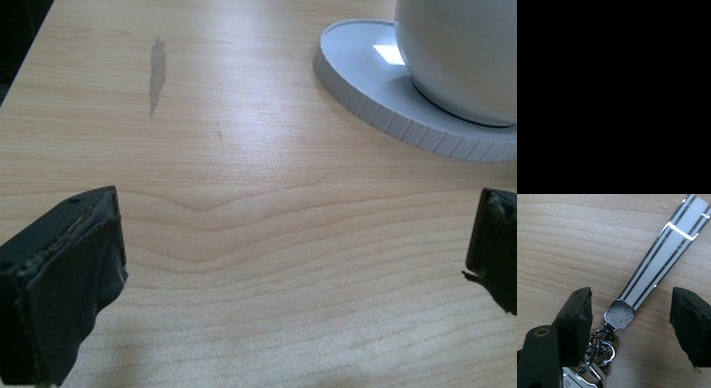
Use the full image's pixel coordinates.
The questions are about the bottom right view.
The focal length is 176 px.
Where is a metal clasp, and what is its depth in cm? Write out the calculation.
Position in the image: (620, 314)
Endpoints: (608, 308), (628, 323)
Span in the image = sqrt((628 - 608)**2 + (323 - 308)**2) = 25 px
Actual span ~ 1.6 cm
Distance = focal length * actual span / span in the image = 176 * 1.6 / 25 = 11.3 cm
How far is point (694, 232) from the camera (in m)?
0.097
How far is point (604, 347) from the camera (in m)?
0.121
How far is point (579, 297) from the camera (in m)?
0.084
